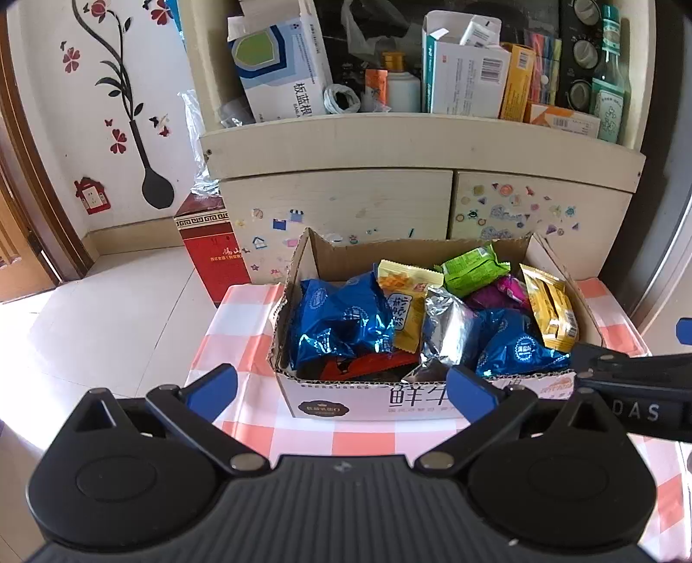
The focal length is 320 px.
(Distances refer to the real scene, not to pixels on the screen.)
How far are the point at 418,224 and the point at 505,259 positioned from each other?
12.4 cm

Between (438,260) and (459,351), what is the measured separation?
16.4 centimetres

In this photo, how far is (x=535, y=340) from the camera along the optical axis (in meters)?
0.227

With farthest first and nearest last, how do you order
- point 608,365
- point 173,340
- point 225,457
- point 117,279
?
point 117,279
point 173,340
point 608,365
point 225,457

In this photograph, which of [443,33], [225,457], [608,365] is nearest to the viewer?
[225,457]

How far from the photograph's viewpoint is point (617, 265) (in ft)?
1.309

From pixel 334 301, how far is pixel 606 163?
0.353 meters

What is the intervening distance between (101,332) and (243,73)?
854 mm

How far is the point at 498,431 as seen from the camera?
0.226 feet

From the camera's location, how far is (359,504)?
0.048 m

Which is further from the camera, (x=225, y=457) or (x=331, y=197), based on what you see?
(x=331, y=197)

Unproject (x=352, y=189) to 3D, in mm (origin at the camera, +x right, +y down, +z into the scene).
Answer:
(11, -107, 333)

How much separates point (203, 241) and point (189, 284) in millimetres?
307

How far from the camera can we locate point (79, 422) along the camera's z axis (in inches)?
2.42

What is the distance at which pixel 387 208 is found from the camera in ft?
1.130

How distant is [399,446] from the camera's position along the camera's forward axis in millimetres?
252

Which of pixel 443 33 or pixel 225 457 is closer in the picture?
pixel 225 457

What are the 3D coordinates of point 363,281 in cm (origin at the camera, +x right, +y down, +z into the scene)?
(1.8, -0.8, 26.5)

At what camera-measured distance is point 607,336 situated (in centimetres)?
29.9

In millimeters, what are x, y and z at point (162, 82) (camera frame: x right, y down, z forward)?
(-478, -552, 624)

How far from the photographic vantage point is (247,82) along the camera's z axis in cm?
27.6

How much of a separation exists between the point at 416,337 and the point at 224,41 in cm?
37.3

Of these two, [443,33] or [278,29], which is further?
[278,29]
